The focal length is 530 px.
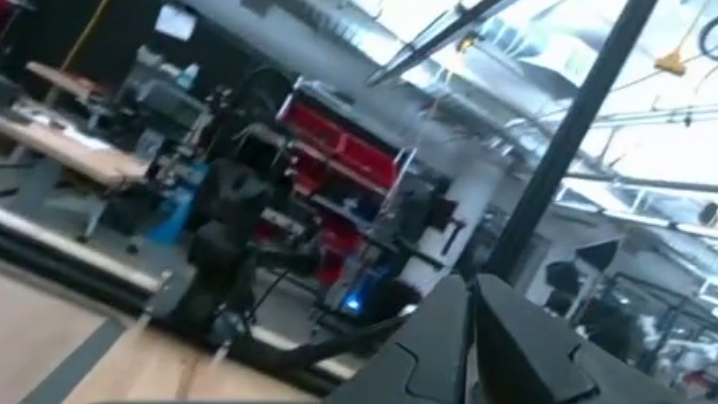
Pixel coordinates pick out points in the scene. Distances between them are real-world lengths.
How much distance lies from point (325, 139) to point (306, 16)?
3.807ft

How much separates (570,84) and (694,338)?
239.8 cm

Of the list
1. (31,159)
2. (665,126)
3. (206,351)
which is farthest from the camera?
(665,126)

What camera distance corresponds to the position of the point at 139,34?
4.306 metres

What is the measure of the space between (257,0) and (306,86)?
0.868 m

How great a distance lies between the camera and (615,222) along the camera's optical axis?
186.20 inches

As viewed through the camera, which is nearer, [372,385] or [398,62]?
[372,385]

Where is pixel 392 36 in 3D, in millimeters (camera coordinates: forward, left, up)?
(5043, -331, 1587)

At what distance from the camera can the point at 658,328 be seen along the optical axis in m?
3.546

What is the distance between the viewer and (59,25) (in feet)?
13.517

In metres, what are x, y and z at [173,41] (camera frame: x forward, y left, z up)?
(4.413, 1.460, 1.285)

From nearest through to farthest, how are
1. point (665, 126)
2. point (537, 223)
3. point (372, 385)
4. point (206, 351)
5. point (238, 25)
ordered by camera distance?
1. point (372, 385)
2. point (206, 351)
3. point (537, 223)
4. point (665, 126)
5. point (238, 25)

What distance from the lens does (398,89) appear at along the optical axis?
5.077 meters

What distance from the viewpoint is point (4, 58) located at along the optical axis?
4062 mm

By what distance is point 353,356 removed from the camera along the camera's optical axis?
89.8cm

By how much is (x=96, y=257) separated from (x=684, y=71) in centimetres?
392.6

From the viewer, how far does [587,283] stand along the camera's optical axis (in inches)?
156.45

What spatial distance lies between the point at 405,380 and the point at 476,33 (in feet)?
16.187

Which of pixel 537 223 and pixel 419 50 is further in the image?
pixel 419 50

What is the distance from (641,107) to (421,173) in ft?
6.516

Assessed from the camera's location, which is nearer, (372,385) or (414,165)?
(372,385)

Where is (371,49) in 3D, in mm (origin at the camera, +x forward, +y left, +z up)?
(5045, -131, 1456)

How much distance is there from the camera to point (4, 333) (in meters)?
0.546
